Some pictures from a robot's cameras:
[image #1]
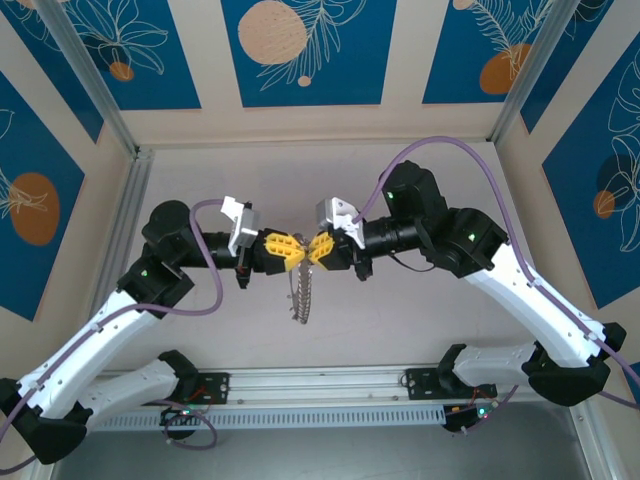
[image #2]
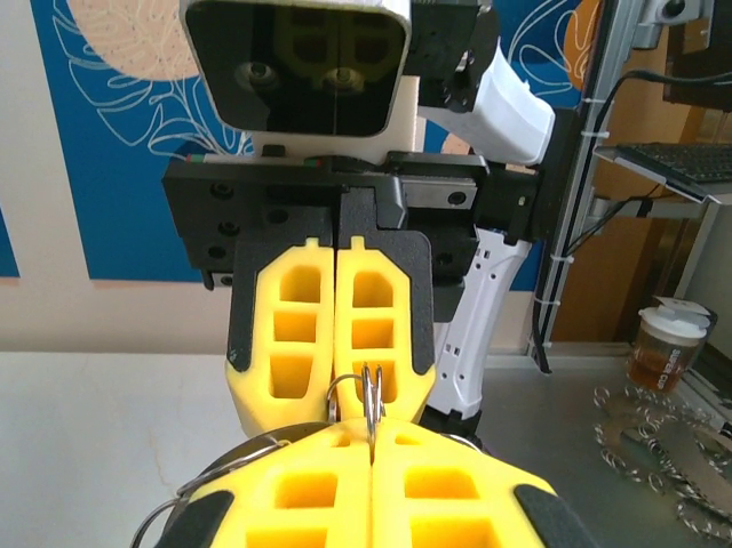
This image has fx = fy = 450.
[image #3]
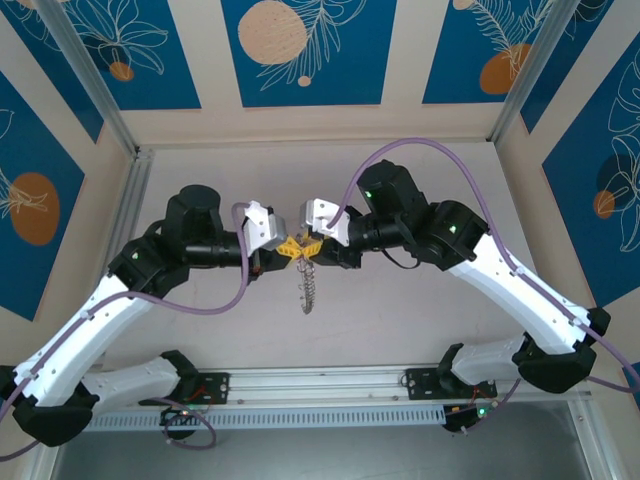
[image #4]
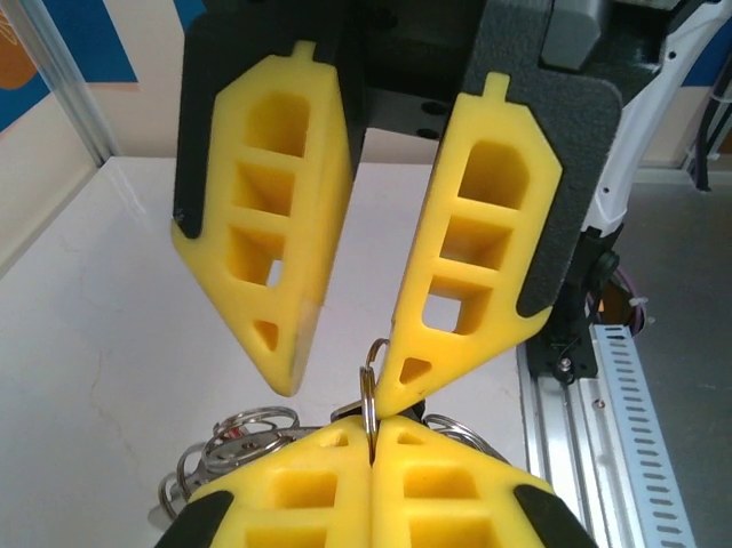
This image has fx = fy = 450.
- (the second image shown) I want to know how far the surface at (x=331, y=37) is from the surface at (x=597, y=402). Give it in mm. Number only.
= 793
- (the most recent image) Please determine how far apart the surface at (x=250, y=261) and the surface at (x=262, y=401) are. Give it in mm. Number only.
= 425
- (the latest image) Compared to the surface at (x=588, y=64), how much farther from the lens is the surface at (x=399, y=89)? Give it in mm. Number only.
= 37
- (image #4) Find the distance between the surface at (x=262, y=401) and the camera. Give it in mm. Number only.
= 483
